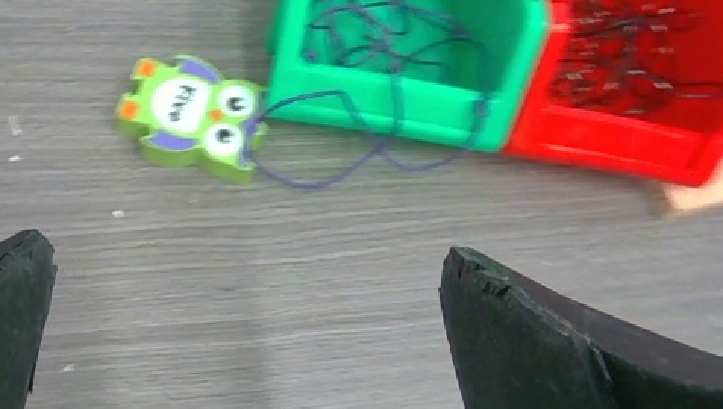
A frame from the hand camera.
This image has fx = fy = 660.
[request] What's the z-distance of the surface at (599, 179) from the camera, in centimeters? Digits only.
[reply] 39.2
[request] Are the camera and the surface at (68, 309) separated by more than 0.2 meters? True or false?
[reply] true
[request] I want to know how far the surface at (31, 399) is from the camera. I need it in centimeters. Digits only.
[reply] 25.4
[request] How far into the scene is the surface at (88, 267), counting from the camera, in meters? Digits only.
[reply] 0.281
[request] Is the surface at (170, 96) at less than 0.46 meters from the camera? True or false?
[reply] true
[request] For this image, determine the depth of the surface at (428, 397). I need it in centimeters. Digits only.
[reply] 31.2
